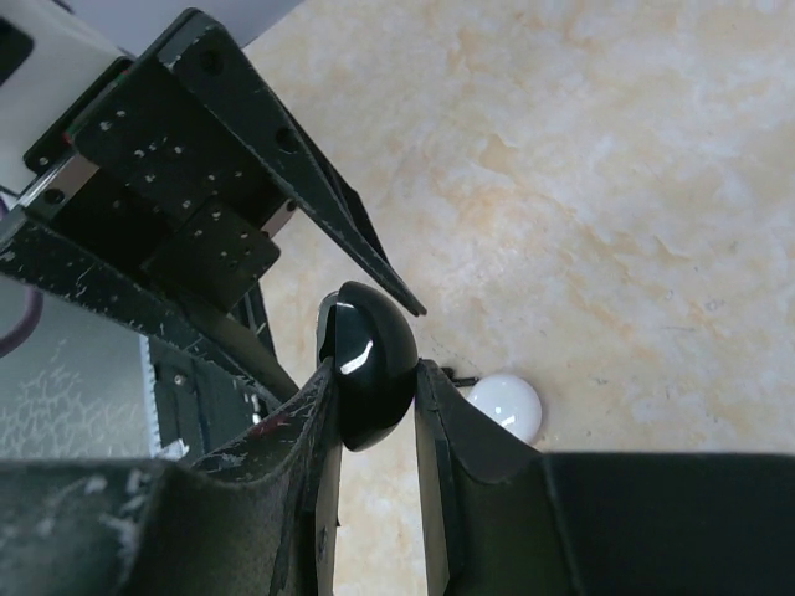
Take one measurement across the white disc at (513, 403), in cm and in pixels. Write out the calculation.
Actual size ≈ 4.5 cm
Endpoints: (481, 380), (540, 423)
Size in the image = √((540 − 481)² + (423 − 380)²) = 73 px
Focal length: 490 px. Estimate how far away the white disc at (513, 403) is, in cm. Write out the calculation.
Distance from the camera = focal length × actual size / size in the image = 490 × 4.5 / 73 = 30.2 cm
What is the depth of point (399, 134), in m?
0.44
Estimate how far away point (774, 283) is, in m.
0.28
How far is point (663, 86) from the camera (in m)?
0.34
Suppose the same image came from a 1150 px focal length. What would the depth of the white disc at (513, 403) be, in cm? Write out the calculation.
Distance from the camera = focal length × actual size / size in the image = 1150 × 4.5 / 73 = 70.9 cm
